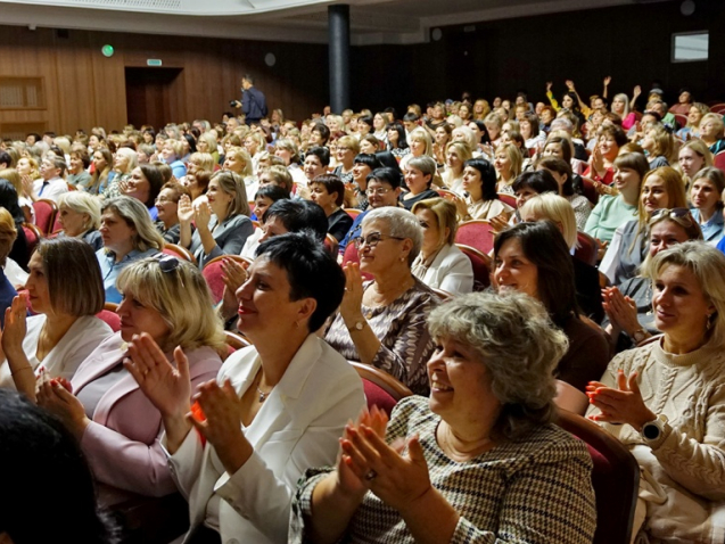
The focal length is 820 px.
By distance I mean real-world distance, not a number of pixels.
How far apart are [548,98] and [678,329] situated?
618 inches

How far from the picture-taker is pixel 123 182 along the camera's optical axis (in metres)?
6.66

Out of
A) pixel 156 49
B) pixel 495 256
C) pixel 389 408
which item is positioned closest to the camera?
pixel 389 408

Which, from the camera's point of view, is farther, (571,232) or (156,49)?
(156,49)

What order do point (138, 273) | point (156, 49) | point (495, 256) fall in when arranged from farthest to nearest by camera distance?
1. point (156, 49)
2. point (495, 256)
3. point (138, 273)

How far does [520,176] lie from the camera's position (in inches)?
198

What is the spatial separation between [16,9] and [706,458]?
15314 millimetres

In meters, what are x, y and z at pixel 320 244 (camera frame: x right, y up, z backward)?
(-0.12, 0.08, -2.31)

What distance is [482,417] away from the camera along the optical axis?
1.70 metres

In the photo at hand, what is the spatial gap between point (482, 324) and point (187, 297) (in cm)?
107

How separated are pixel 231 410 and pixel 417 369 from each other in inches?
43.8

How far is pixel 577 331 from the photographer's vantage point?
265 cm

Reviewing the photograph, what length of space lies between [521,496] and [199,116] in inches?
684

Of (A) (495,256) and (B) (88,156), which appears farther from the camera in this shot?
(B) (88,156)

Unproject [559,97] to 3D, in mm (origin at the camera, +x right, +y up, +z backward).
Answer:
(4048, 3593, -17002)

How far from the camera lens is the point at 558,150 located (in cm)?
640

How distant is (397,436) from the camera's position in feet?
6.21

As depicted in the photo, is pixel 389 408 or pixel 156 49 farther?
pixel 156 49

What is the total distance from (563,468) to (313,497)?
20.4 inches

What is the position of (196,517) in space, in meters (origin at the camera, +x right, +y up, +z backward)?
(-0.40, -0.59, -1.97)

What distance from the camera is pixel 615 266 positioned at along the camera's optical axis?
4.53 m

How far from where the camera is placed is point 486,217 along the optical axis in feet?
18.1

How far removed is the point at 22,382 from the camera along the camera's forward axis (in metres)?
2.49
